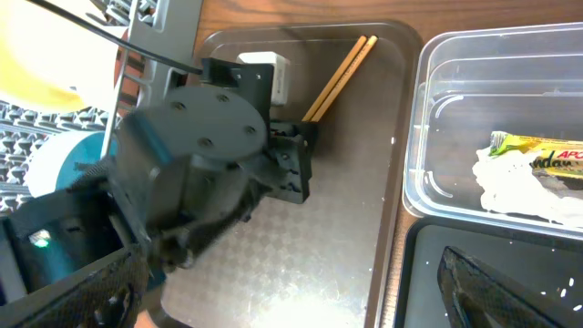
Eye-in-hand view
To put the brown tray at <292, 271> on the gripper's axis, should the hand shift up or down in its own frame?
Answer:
It's down in the gripper's frame.
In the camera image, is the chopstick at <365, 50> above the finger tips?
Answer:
Yes.
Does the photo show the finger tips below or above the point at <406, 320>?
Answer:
The finger tips appear above the point at <406, 320> in the photo.
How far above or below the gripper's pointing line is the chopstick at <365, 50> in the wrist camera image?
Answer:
Approximately 4.8cm up.
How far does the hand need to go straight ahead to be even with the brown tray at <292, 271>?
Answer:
Close to 17.7cm.
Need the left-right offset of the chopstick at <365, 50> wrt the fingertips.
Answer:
Close to 8.5cm to the right.
